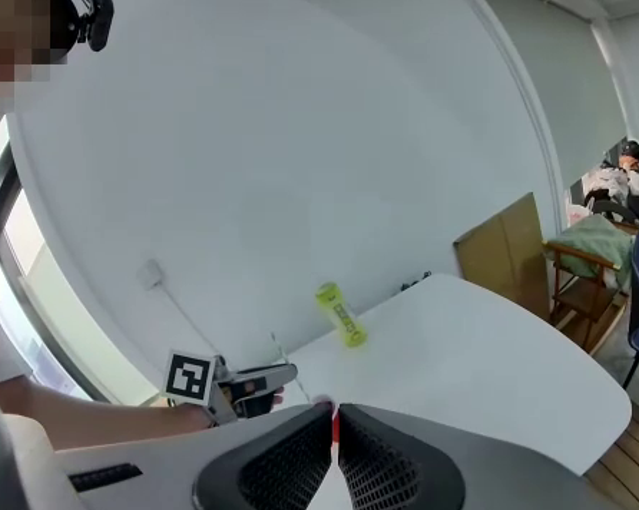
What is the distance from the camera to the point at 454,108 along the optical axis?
736mm

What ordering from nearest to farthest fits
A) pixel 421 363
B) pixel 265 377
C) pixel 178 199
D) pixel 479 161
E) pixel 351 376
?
pixel 265 377, pixel 421 363, pixel 351 376, pixel 178 199, pixel 479 161

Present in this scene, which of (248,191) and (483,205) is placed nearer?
(248,191)

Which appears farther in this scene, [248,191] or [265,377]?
[248,191]

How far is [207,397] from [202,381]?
2.1 cm

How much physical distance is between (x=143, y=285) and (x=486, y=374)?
1.017m

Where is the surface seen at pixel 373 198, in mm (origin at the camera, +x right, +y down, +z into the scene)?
(186, -203, 752)

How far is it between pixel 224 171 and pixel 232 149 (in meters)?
0.074

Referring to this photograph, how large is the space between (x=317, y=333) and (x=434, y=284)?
1.512 ft

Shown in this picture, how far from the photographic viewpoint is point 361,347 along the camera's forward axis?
0.516 metres

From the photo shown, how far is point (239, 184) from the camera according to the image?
68.8cm

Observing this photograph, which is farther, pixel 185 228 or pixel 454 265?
pixel 454 265

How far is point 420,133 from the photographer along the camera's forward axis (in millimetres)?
738

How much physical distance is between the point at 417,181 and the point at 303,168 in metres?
0.419

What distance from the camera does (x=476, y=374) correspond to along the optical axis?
276 millimetres

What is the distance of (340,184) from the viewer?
2.399 feet

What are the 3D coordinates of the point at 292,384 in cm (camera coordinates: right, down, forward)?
(-7.8, 35.0, 52.2)

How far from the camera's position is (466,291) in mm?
476

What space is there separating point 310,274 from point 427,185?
0.557 meters

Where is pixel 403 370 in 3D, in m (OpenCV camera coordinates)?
(0.170, 0.230, 0.377)

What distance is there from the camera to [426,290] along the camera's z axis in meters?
0.580

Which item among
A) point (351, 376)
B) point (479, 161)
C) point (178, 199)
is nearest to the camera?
point (351, 376)

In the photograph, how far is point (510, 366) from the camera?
24.7 cm
